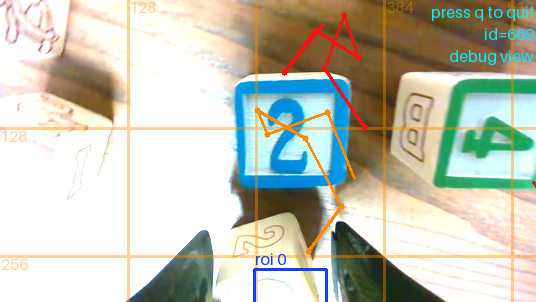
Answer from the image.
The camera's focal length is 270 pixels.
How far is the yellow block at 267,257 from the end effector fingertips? 0.8 cm
